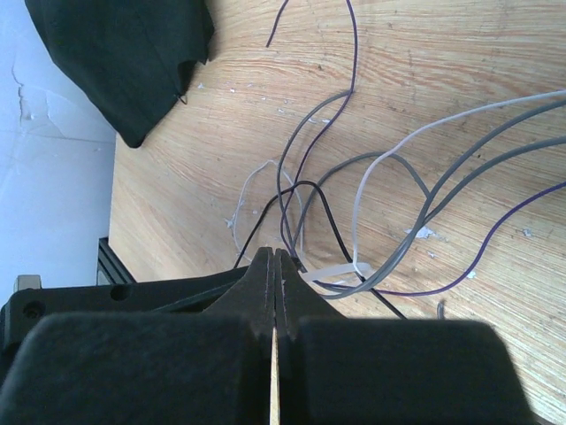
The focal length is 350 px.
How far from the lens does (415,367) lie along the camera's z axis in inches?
1.23

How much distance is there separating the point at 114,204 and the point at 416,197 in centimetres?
58.0

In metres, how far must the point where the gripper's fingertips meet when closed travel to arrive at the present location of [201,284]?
0.04

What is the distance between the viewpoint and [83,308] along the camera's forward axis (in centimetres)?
15.0

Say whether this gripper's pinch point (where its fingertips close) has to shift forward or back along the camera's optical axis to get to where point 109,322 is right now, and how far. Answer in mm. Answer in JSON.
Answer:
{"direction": "back", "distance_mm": 116}

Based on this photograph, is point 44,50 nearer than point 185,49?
No

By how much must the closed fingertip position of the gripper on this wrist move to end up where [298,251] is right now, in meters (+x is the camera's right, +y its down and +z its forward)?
(0.017, 0.012, 0.135)

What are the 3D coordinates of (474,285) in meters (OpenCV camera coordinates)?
(0.102, 0.038, 0.186)

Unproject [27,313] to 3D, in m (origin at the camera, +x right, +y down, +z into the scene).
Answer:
(-0.106, 0.041, 0.141)

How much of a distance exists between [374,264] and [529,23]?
0.15 meters

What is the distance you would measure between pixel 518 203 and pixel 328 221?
0.403 feet

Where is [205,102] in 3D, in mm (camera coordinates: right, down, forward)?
(-88, -125, 386)

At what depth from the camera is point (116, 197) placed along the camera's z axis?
0.63 meters

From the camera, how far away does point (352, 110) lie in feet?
0.79

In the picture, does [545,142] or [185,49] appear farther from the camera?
[185,49]

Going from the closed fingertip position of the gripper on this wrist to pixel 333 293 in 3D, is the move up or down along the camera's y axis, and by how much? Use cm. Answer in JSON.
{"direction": "down", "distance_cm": 4.0}

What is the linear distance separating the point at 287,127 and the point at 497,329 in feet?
0.67

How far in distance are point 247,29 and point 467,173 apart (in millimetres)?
245

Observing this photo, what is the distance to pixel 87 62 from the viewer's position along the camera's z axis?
0.43 metres

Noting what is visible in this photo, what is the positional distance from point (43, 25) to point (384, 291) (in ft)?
1.74

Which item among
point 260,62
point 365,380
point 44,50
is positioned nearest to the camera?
point 365,380

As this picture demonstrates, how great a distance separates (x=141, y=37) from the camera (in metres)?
0.40

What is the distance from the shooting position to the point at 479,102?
0.594 ft

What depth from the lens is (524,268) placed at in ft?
0.55

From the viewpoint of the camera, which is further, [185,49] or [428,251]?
[185,49]

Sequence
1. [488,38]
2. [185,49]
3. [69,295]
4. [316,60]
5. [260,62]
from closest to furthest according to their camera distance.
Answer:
1. [69,295]
2. [488,38]
3. [316,60]
4. [260,62]
5. [185,49]

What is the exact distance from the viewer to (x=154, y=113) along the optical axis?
1.504ft
